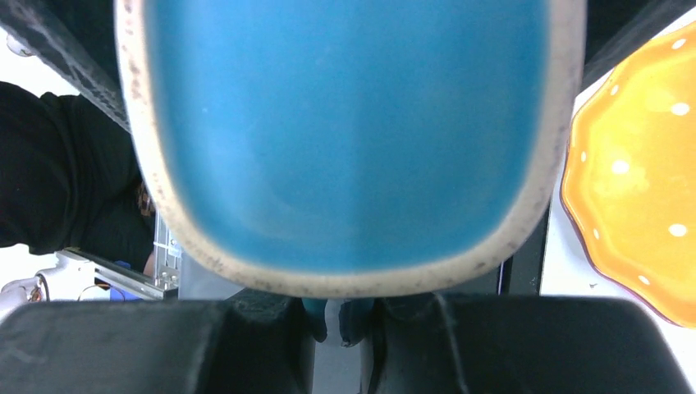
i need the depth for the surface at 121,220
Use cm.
87.1 cm
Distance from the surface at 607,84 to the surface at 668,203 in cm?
8.6 cm
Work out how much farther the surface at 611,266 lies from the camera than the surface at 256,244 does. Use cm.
17.2 cm
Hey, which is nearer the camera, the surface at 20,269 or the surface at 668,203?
The surface at 668,203
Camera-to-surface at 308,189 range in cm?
5.8 cm
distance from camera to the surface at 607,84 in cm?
23.1 cm
